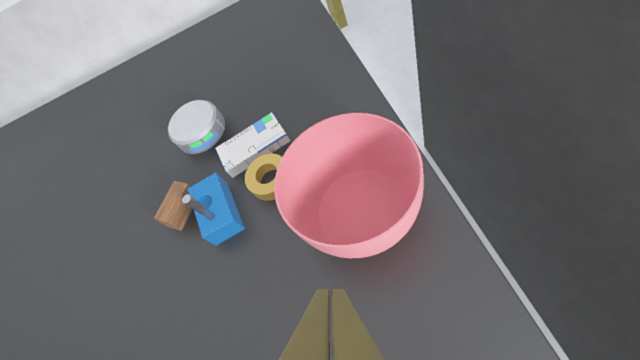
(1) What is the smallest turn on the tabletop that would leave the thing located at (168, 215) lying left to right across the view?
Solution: ~71°
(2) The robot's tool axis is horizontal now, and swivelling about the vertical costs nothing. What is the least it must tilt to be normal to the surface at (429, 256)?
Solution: ~90°
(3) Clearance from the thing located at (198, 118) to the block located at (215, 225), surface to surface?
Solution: ~0.073 m
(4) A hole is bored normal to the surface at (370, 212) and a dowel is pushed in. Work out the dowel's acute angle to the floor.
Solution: ~90°
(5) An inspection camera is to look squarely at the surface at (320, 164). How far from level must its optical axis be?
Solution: ~18°
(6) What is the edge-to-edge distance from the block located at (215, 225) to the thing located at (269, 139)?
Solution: ~0.011 m
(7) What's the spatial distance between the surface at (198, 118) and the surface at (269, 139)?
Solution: ~0.126 m
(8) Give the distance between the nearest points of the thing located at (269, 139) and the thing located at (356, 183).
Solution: ~0.085 m
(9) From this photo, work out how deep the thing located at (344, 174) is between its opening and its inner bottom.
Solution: ~0.090 m
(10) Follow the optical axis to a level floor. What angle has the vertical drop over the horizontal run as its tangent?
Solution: ~57°
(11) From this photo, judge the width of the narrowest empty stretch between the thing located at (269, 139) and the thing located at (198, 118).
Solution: ~0.022 m
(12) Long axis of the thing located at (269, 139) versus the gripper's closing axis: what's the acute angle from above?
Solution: ~29°
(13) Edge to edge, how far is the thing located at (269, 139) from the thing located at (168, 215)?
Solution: ~0.053 m
